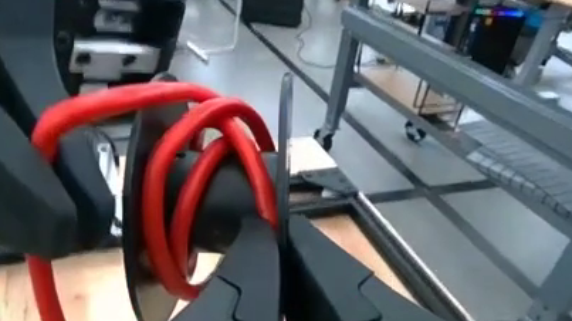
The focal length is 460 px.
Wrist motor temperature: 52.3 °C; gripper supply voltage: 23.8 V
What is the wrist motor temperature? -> 52.3 °C
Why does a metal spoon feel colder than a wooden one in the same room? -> Metal conducts heat away from your hand faster than wood does.
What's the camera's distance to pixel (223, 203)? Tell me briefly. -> 10.9 cm from the camera.
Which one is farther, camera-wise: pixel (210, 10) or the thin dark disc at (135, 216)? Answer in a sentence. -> Pixel (210, 10) is the more distant one.
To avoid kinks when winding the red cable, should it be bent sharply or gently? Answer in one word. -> Gently
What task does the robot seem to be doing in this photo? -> It seems to be winding or unwinding a red cable on a spool.
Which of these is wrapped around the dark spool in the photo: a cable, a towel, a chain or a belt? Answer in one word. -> Cable
